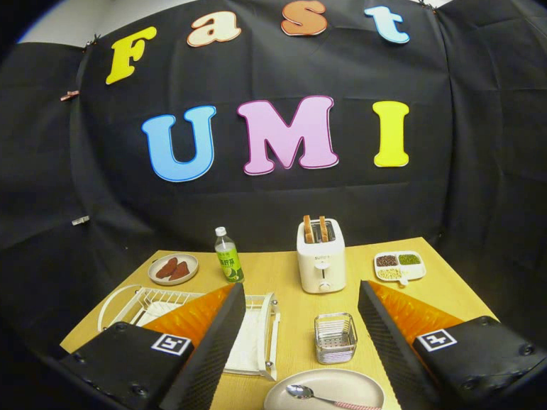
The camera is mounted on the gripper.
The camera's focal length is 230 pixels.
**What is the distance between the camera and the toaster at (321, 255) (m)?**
around 0.543 m

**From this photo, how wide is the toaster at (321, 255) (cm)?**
around 11.7 cm

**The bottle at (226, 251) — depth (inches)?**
around 24.0 in

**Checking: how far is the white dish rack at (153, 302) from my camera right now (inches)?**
around 19.8 in

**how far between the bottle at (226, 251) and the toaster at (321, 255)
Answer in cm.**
around 26.6 cm

